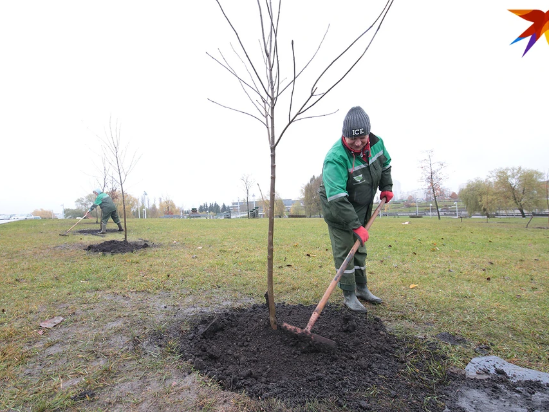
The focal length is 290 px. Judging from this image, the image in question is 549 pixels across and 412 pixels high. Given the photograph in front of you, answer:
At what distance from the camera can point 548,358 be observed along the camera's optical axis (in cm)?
235

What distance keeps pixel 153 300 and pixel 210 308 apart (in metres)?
0.82

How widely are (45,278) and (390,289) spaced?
540 cm

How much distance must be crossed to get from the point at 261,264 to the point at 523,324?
153 inches

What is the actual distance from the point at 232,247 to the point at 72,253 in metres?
3.89

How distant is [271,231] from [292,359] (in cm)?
102

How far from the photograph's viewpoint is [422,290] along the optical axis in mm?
4051

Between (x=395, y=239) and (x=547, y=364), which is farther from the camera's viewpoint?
(x=395, y=239)

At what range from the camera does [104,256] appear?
20.8ft

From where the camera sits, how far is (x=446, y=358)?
2.31m

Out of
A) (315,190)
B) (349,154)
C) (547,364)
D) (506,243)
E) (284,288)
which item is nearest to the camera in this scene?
(547,364)

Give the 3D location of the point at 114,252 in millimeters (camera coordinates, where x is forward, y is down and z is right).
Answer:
(6789, 1113, -3856)

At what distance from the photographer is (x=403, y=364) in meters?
2.23

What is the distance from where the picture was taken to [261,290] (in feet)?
13.4

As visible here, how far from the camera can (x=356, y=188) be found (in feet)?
10.8

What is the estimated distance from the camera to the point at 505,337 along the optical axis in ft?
8.87

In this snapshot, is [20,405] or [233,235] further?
[233,235]

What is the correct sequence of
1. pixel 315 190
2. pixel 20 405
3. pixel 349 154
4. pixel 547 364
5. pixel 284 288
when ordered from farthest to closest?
pixel 315 190, pixel 284 288, pixel 349 154, pixel 547 364, pixel 20 405

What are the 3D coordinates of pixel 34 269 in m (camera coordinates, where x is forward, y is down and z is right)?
(5.11, 1.17, -4.42)

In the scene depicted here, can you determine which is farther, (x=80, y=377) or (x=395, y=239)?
(x=395, y=239)

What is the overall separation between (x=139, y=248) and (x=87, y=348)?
5364 millimetres

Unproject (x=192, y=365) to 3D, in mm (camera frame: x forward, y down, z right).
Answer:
(2175, 1216, -627)

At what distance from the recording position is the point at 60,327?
9.23ft
